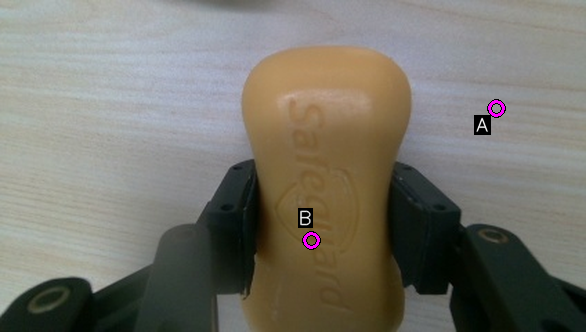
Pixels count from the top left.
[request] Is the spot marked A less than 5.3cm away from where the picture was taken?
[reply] No.
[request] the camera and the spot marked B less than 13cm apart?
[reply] Yes.
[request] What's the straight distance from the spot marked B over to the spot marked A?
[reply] Close to 8.3cm.
